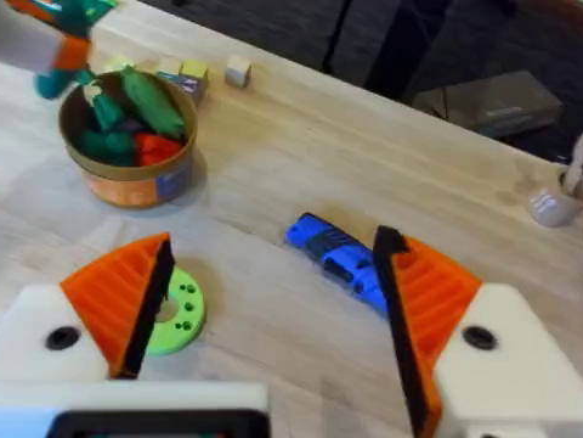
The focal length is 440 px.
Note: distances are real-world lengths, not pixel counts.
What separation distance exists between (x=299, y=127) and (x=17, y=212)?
0.376 metres

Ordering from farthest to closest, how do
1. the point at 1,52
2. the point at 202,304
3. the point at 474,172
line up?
1. the point at 474,172
2. the point at 202,304
3. the point at 1,52

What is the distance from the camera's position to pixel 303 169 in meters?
0.598

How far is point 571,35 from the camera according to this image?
2499 millimetres

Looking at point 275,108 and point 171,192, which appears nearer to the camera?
point 171,192

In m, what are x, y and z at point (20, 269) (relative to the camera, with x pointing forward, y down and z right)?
(0.451, 0.053, -0.286)

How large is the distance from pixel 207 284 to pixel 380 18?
7.046ft

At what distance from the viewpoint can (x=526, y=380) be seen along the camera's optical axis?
11.2cm

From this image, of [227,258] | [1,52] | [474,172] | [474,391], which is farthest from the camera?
[474,172]

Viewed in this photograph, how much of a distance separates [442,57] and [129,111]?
202.6cm

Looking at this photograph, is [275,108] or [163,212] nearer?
[163,212]

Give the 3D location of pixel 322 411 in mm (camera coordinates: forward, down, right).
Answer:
(453, 194, 31)

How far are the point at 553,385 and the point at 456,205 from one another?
0.542 m

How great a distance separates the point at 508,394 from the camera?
0.107 m

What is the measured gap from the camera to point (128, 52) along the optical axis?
0.640m

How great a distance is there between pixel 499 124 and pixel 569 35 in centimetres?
105.4

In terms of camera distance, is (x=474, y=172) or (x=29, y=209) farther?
(x=474, y=172)

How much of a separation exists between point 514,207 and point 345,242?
0.941ft

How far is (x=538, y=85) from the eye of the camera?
6.723ft

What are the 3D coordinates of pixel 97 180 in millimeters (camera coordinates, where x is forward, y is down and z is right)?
(446, -40, -200)

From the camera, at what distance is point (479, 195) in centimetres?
64.2

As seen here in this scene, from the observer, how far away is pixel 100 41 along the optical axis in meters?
0.638

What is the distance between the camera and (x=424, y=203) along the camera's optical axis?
0.614m
